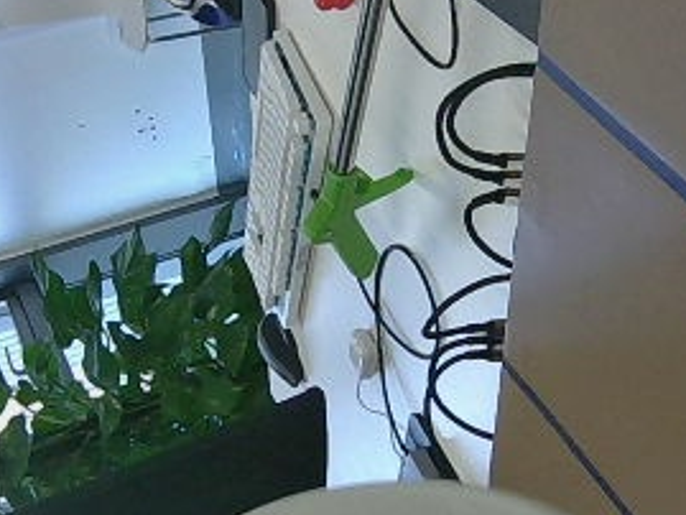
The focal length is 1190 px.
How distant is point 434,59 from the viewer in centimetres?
92.5

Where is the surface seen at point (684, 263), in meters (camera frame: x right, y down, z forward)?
(0.167, 0.003, 0.585)

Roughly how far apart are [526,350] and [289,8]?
0.565 meters

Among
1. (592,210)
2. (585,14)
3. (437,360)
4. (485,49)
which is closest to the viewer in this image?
(585,14)

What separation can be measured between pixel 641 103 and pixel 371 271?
543mm

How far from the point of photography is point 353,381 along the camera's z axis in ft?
4.560

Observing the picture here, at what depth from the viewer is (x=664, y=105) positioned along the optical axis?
1.842 ft

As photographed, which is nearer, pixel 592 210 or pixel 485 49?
pixel 592 210

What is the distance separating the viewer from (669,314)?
61.3 centimetres

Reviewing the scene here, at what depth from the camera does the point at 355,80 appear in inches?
35.24

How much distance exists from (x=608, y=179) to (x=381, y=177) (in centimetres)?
43.0

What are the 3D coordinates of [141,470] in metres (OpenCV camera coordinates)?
(-0.163, 0.172, 0.957)

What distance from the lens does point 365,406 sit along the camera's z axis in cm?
137.3

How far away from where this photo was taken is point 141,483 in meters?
0.966

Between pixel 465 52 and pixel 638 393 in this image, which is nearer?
pixel 638 393

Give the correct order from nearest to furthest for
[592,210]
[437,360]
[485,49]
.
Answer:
[592,210], [485,49], [437,360]

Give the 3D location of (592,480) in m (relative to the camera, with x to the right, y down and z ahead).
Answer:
(0.156, 0.140, 0.747)

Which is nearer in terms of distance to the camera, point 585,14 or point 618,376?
point 585,14

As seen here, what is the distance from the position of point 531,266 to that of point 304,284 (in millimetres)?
746

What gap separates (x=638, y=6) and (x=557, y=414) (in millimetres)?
302

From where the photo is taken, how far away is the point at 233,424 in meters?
0.980

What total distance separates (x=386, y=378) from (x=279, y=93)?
1.068 feet

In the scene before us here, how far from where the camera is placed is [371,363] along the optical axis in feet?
4.231
